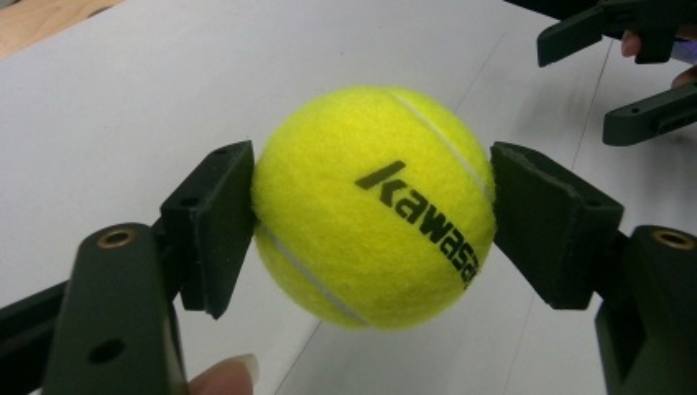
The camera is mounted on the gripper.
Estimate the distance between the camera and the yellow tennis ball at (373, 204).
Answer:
That's 2.6 in.
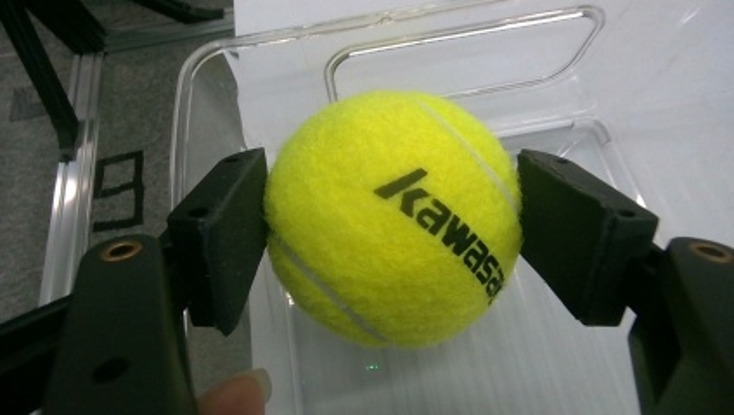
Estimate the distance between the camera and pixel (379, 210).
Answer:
That's 2.6 in.
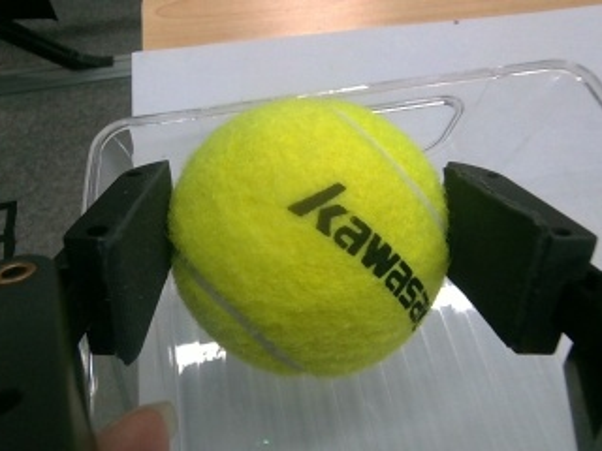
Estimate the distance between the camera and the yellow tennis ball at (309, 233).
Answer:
That's 2.6 in.
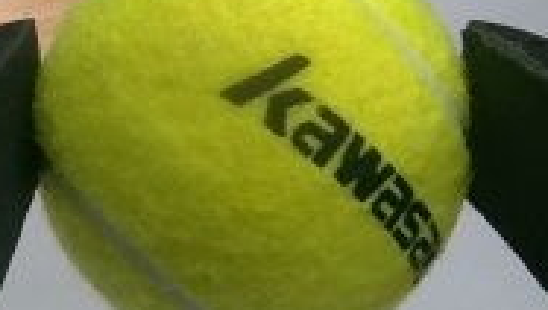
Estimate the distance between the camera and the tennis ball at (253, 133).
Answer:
That's 2.6 in.
